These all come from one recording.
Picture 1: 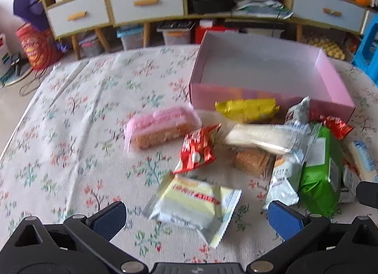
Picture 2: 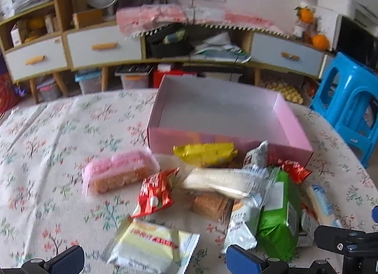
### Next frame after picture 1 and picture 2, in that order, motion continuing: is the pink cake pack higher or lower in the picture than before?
lower

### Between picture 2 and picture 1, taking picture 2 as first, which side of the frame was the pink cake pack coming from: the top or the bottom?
the bottom

